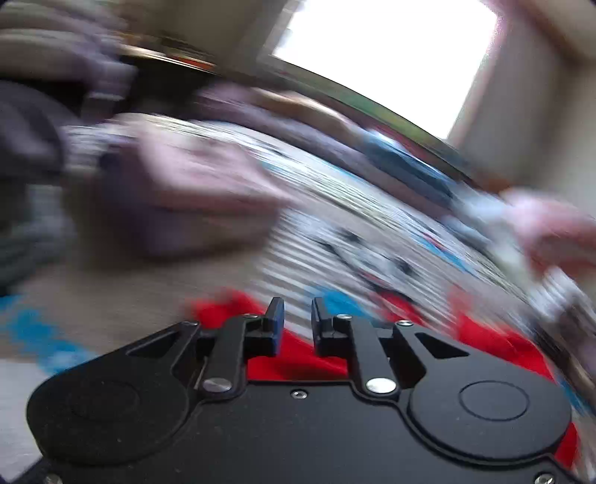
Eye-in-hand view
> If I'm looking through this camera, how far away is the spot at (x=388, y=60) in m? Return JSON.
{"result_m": 1.47}
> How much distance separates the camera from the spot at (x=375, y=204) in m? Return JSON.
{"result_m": 0.74}
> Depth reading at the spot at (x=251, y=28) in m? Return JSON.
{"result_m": 1.25}
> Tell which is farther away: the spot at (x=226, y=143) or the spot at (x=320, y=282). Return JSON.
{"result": "spot at (x=226, y=143)"}
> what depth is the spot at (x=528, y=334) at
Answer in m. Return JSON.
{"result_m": 0.43}
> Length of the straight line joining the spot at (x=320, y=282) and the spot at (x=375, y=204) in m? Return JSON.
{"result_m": 0.50}
